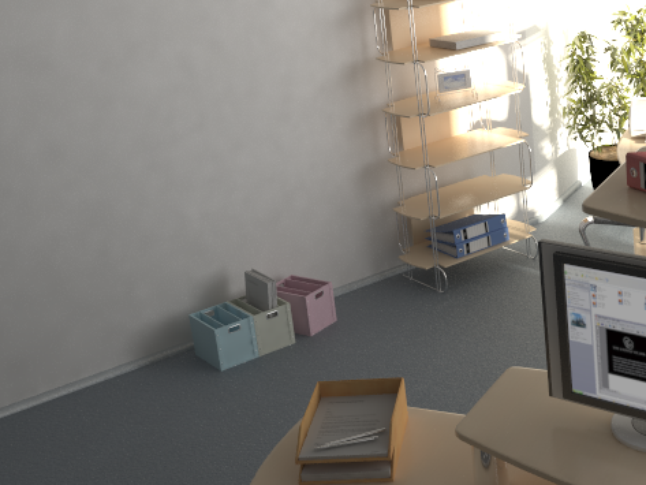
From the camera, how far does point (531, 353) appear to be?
5051 mm

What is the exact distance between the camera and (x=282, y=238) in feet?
18.8

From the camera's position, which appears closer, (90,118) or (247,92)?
(90,118)

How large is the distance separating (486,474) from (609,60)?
182 inches

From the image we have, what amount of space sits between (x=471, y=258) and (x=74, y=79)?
2.21 meters

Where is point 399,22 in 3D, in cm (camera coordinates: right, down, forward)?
(36, -104, 571)

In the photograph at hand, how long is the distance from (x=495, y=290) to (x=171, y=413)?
1658 millimetres

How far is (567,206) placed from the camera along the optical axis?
22.1 ft

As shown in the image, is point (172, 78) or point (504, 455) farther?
point (172, 78)

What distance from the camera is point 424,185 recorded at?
610 centimetres

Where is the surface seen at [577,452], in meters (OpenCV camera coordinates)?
(0.54, 0.45, 2.56)

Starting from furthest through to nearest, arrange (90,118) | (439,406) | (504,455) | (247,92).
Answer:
(247,92)
(90,118)
(439,406)
(504,455)

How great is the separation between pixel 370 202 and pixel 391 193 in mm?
126

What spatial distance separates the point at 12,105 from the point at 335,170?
1.55 metres

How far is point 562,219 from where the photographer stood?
654 cm

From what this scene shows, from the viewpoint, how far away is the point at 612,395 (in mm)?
2577

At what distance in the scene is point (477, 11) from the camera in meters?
6.03

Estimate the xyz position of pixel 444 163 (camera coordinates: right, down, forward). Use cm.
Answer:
(56, -37, 561)

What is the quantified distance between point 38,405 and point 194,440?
84cm

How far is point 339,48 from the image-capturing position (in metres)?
5.65

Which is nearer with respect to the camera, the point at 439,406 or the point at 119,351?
the point at 439,406

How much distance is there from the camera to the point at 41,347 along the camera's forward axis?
5232 mm

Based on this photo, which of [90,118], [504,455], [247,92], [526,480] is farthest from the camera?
[247,92]
